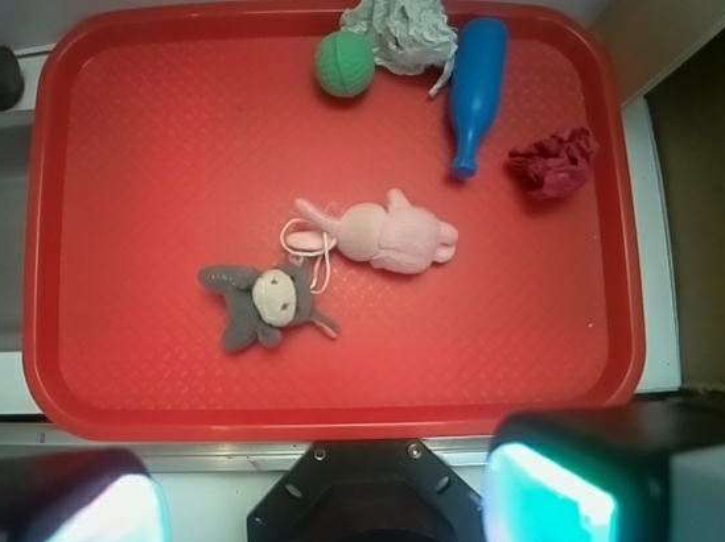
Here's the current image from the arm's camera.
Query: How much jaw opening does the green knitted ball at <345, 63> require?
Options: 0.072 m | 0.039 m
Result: 0.039 m
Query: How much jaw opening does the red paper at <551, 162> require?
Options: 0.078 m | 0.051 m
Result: 0.051 m
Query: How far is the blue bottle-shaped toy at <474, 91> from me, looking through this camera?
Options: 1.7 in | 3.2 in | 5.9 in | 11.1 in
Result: 11.1 in
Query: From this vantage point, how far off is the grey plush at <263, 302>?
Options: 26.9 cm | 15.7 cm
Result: 26.9 cm
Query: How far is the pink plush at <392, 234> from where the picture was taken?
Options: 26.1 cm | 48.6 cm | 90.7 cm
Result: 26.1 cm
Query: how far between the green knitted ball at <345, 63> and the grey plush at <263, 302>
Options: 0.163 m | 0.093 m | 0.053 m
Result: 0.163 m
